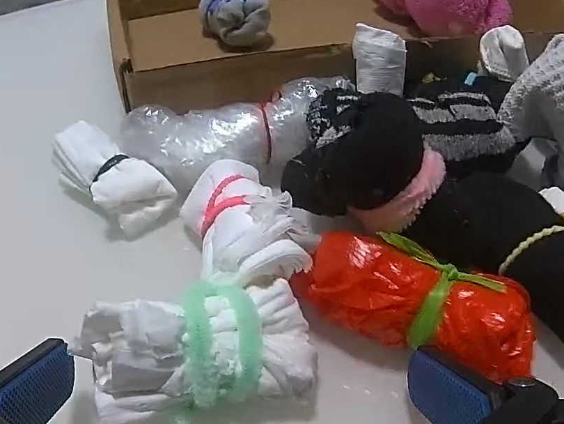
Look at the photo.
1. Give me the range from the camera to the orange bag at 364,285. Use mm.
150 millimetres
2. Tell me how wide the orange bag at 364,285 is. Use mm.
27 millimetres
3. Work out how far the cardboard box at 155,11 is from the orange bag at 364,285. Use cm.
34 centimetres
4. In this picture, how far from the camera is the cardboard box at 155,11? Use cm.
41 centimetres
